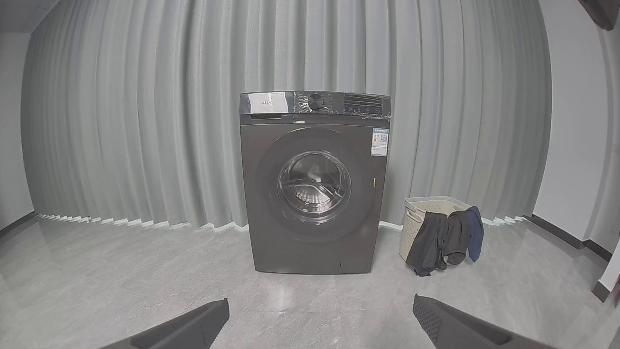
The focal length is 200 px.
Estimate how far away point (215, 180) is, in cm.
131.9
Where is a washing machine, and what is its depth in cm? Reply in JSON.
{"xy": [313, 148], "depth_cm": 74.2}
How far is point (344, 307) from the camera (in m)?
0.781
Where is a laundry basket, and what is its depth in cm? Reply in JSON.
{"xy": [439, 204], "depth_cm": 113.0}
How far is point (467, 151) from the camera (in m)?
1.319
